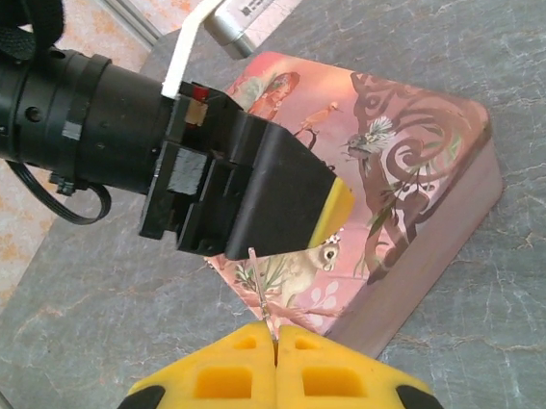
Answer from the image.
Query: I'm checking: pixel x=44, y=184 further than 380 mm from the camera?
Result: yes
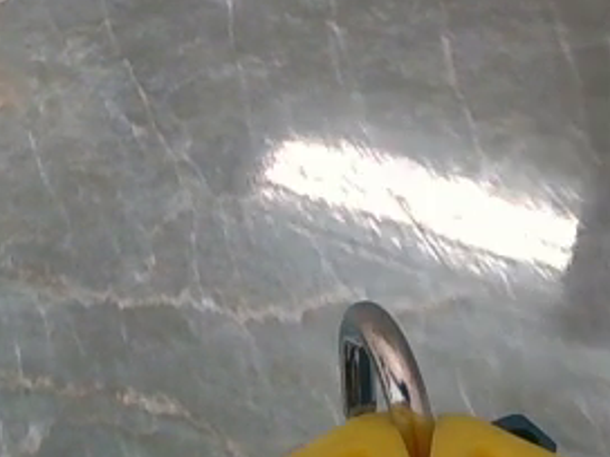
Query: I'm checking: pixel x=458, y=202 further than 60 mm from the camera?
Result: yes
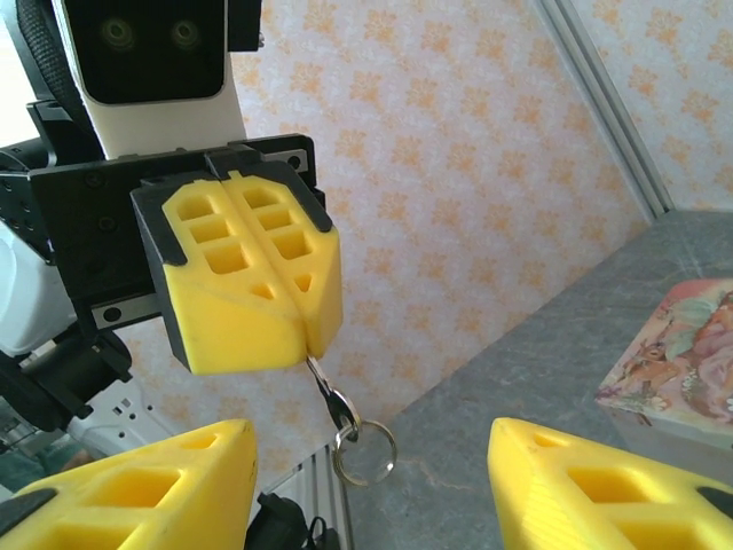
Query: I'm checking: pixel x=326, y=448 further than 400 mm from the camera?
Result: yes
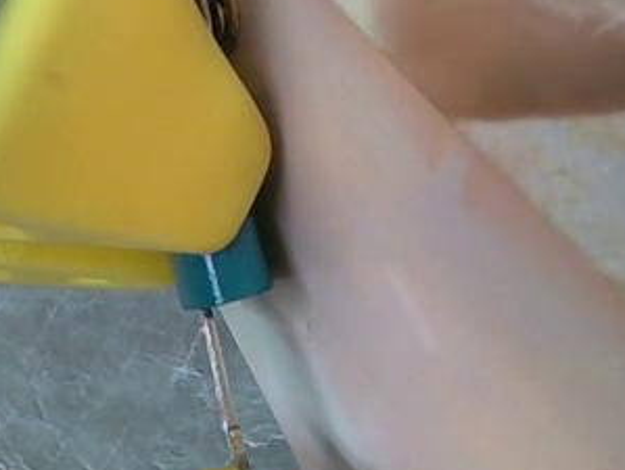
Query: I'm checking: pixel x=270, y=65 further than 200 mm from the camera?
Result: no
